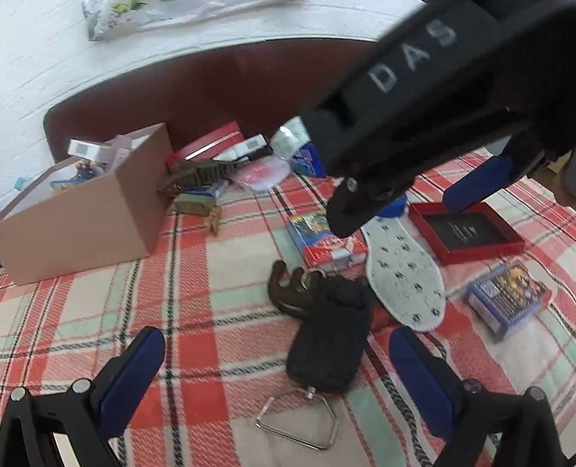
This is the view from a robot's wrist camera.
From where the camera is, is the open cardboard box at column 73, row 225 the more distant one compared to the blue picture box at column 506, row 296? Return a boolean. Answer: True
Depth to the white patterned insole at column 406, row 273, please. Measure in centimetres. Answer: 21.9cm
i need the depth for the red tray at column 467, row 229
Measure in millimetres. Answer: 262mm
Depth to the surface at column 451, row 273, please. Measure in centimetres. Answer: 21.6cm
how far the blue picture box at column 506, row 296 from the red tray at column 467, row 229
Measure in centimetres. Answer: 10.8cm
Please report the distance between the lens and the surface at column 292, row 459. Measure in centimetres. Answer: 10.6cm
